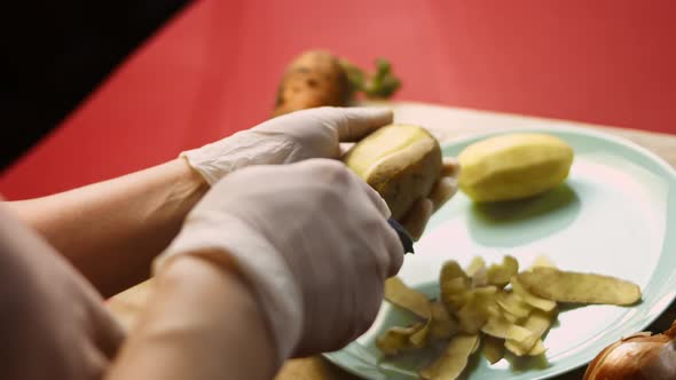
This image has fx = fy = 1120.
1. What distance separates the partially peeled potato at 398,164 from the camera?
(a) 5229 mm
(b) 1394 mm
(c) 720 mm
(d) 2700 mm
(c) 720 mm
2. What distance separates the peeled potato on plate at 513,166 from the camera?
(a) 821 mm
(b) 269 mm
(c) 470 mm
(a) 821 mm
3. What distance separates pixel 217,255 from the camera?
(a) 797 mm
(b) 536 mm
(b) 536 mm
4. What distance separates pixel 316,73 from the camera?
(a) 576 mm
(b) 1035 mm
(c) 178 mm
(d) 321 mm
(b) 1035 mm
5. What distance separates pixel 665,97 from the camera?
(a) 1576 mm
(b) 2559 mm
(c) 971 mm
(c) 971 mm
